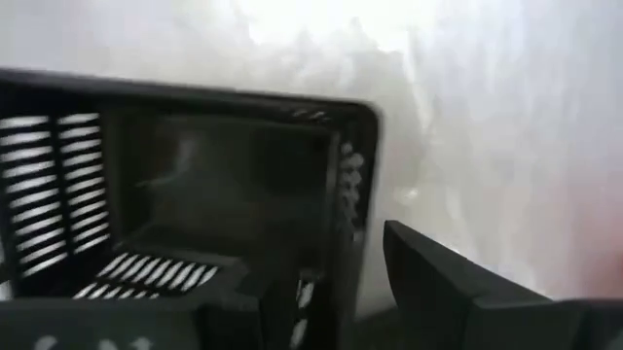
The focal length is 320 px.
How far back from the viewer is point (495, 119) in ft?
0.59

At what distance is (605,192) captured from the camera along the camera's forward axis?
183 mm

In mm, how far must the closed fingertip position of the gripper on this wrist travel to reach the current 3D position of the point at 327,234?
97

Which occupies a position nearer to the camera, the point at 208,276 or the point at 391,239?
the point at 391,239

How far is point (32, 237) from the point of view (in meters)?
0.17

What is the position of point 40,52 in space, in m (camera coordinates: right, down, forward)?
(-0.172, -0.079, 0.196)

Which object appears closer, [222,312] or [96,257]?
[222,312]

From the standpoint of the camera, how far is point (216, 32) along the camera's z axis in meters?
0.18

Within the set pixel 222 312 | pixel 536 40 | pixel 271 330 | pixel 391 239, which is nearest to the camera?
pixel 222 312

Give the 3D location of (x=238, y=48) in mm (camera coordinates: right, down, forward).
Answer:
(-44, -76, 184)

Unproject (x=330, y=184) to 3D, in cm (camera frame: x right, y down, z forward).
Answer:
(1.0, 0.4, 19.7)

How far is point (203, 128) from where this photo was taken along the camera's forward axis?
19.7cm

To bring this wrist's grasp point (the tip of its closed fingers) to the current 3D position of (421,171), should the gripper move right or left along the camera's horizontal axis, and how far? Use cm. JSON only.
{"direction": "right", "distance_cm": 5.5}

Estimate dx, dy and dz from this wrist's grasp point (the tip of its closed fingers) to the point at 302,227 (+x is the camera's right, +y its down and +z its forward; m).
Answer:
(-0.018, 0.014, 0.096)

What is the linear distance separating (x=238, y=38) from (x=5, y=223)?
15.3 cm

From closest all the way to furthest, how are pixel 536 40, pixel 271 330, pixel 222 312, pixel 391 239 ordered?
pixel 222 312 < pixel 271 330 < pixel 391 239 < pixel 536 40

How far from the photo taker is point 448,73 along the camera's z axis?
6.95 inches

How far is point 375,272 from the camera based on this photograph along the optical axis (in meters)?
0.21

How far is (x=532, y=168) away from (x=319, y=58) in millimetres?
141

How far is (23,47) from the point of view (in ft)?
0.64

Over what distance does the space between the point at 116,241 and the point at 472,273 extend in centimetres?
23.0

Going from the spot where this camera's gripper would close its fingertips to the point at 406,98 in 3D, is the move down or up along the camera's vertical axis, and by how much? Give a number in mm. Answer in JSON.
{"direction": "up", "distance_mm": 65}

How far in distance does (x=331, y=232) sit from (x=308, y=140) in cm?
6.1

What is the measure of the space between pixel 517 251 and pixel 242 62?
8.08 inches

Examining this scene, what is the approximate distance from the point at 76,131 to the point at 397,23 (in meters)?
0.20

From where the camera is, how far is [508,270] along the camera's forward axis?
0.20m

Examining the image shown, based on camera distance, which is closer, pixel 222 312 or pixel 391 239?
pixel 222 312
